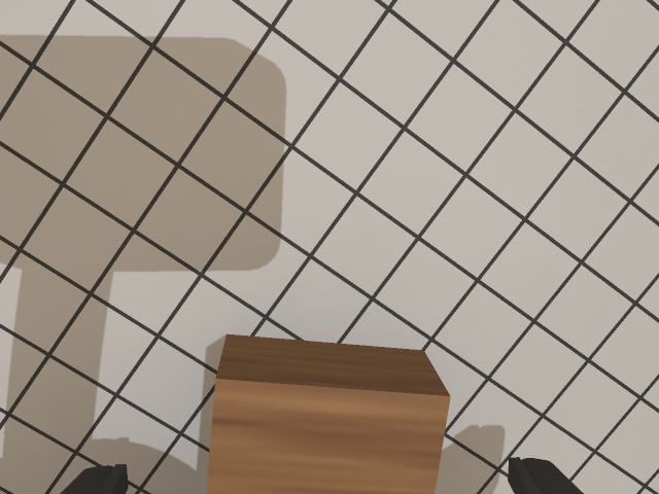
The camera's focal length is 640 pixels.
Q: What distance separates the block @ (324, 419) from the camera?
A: approx. 11.0 cm
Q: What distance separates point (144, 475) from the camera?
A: approx. 13.4 cm
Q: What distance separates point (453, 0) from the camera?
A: approx. 11.8 cm
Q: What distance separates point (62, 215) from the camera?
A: approx. 12.1 cm
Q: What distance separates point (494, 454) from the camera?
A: approx. 13.9 cm
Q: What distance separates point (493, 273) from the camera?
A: approx. 13.0 cm
